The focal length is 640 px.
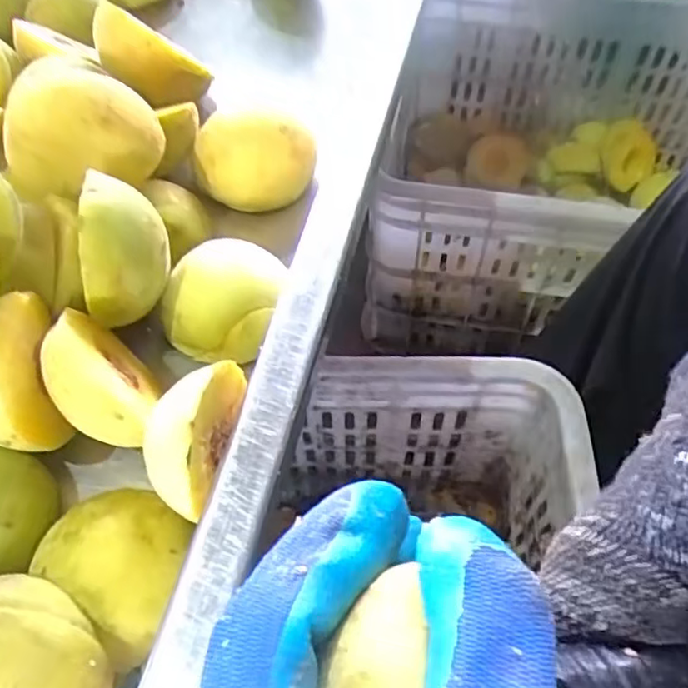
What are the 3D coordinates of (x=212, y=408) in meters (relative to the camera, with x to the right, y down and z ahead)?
(-0.047, 0.023, 0.229)

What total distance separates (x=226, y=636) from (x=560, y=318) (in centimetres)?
41.6

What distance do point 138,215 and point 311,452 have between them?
0.323 meters

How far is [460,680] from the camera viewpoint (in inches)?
4.19

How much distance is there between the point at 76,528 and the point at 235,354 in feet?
0.321

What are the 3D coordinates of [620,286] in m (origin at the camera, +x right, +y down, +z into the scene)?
(0.172, -0.036, 0.395)

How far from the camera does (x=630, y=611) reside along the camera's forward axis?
14.1cm

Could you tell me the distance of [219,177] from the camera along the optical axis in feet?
1.087

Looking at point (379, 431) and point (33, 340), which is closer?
point (33, 340)

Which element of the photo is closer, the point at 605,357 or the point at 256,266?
the point at 256,266

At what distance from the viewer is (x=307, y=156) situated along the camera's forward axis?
1.118 feet

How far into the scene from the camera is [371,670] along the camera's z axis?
11.9 cm

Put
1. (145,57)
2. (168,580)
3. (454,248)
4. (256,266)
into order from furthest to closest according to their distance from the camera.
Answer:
(454,248), (145,57), (256,266), (168,580)

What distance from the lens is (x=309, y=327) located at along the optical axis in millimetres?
249

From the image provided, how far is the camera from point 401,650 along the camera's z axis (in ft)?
0.394

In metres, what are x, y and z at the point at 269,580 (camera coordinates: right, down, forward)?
(-0.015, 0.048, 0.128)

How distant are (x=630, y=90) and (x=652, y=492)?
747mm

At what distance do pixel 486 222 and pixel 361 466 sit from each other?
0.243 m

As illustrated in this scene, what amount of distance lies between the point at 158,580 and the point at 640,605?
0.158 meters

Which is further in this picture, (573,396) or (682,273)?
(573,396)

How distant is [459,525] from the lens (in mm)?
131

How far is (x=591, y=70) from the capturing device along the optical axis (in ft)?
2.425

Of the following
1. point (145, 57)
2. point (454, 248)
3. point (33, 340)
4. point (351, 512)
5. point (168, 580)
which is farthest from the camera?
point (454, 248)
